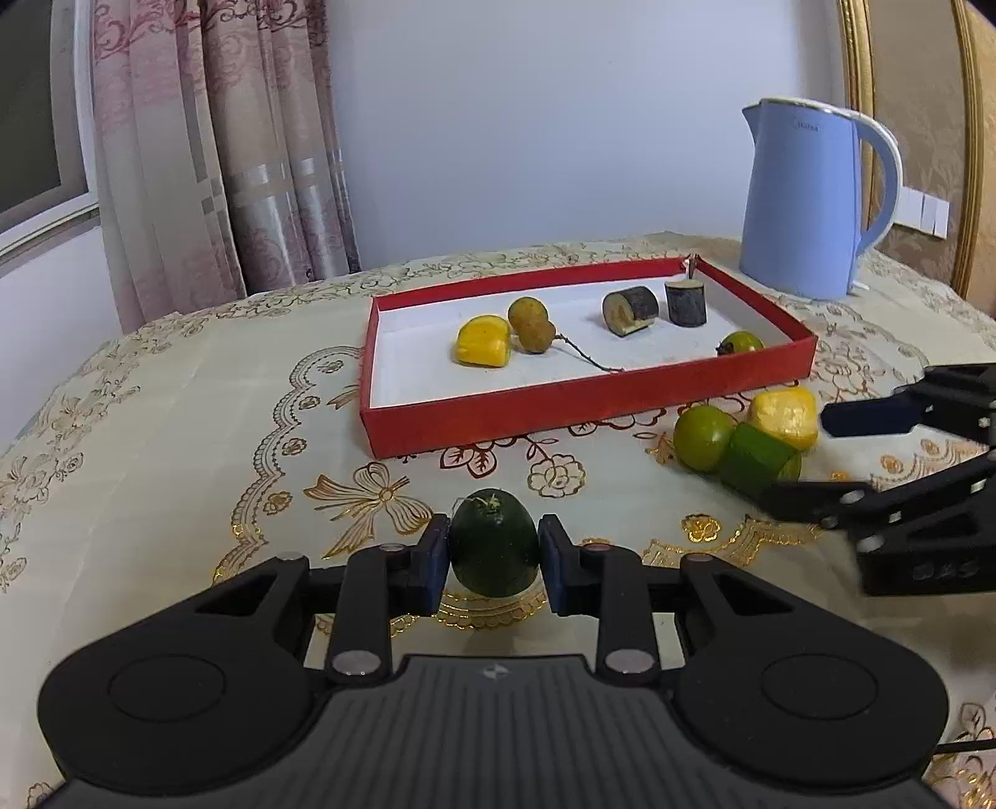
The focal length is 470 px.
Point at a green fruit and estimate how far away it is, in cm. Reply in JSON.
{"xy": [492, 532], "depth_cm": 12.8}
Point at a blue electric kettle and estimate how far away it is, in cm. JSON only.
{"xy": [803, 239], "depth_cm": 40.8}
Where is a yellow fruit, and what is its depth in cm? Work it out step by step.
Location: (485, 335)
Edges: (457, 337), (510, 342)
Span in the image = sqrt((510 - 457)^2 + (342 - 337)^2) = 53 px
Physical span: about 3.9 cm
Depth = focal length * physical span / span in the image = 470 * 3.9 / 53 = 34.6 cm
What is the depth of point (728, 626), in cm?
6.3
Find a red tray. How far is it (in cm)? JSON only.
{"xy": [444, 417], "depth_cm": 25.0}
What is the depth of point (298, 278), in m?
0.865
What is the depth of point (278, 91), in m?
0.761
